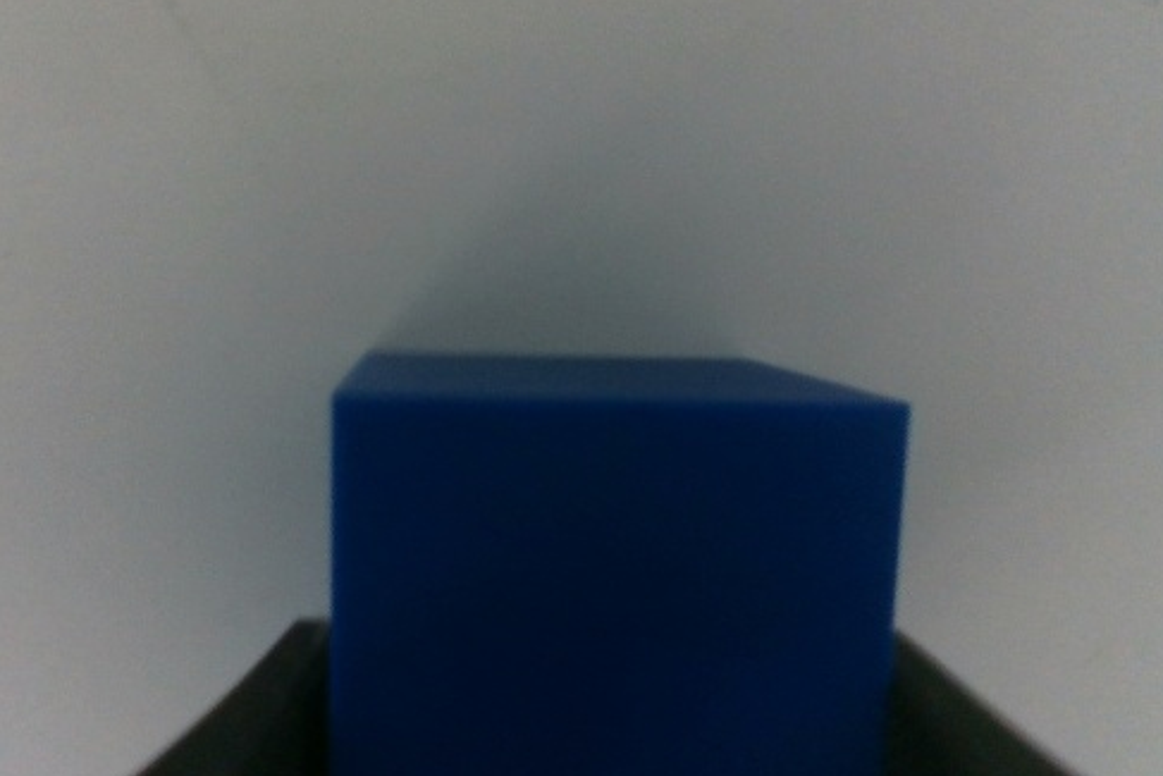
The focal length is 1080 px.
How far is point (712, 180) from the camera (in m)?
0.141
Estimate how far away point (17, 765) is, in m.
0.142
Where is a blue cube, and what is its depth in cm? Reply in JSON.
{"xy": [617, 516], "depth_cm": 9.8}
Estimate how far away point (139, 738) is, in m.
0.143
